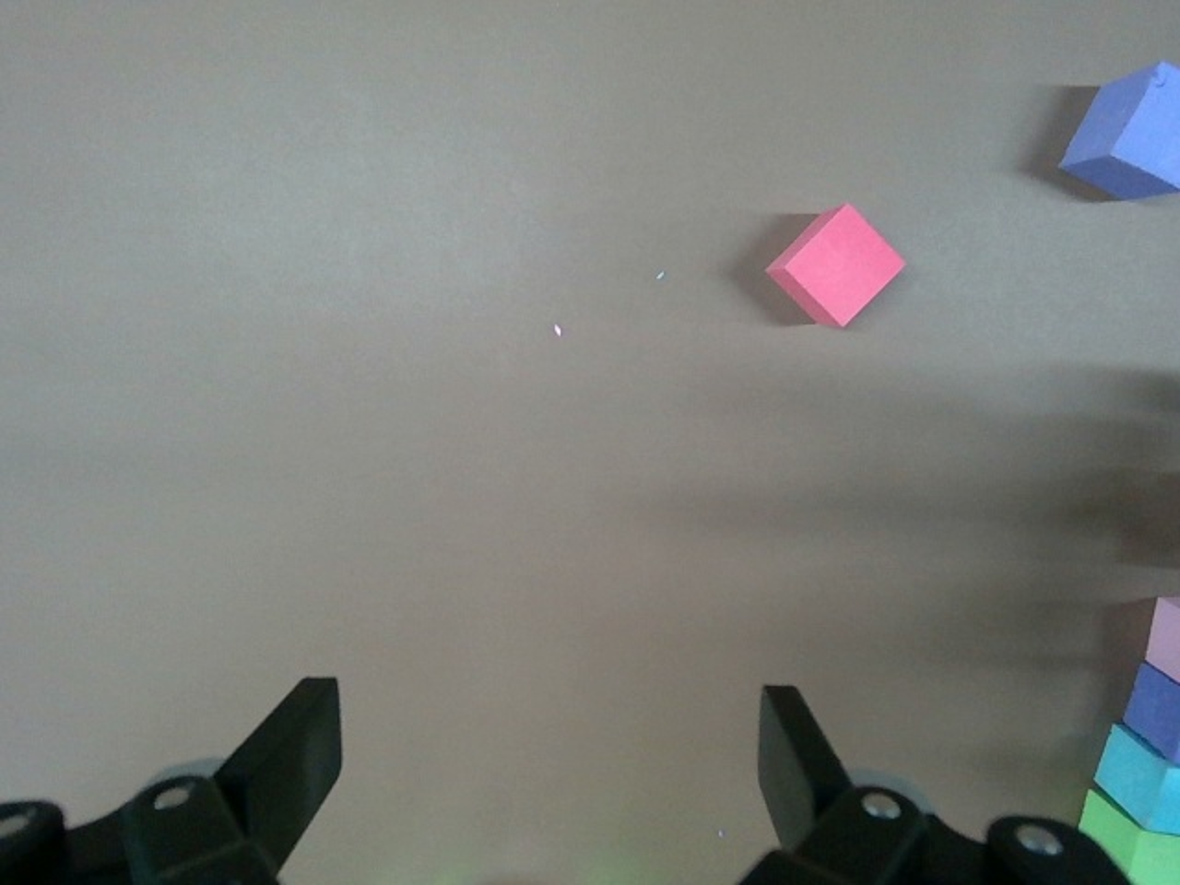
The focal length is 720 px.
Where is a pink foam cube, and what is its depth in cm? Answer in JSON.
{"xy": [841, 262], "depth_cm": 49.2}
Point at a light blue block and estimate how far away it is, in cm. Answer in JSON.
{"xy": [1136, 775], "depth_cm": 59.6}
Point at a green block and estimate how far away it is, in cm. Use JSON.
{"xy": [1149, 856], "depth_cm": 58.9}
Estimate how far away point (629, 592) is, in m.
0.609
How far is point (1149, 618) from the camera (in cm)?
60.6
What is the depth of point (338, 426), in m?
0.581
